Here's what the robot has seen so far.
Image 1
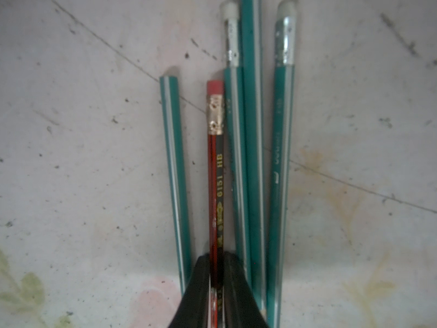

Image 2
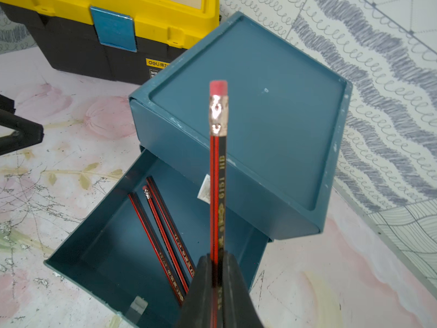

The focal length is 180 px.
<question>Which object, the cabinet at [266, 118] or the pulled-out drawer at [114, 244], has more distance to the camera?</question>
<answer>The pulled-out drawer</answer>
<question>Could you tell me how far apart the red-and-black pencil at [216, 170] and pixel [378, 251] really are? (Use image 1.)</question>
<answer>90 millimetres</answer>
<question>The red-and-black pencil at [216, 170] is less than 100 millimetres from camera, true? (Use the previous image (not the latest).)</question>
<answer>Yes</answer>
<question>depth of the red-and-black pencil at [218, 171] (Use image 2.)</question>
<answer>76 millimetres</answer>
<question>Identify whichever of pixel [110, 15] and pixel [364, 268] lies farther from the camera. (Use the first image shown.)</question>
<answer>Pixel [364, 268]</answer>
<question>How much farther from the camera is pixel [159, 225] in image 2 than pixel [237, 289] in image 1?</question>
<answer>176 millimetres</answer>
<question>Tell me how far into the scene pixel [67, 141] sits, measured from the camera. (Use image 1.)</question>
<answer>84 millimetres</answer>
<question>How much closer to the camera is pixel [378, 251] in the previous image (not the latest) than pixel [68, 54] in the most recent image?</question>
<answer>265 millimetres</answer>
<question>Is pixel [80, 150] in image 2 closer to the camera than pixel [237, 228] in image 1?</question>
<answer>No</answer>
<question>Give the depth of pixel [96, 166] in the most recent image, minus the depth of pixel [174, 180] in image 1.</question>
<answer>252 millimetres</answer>
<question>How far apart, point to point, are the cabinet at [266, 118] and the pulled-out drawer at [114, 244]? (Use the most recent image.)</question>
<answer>231 millimetres</answer>
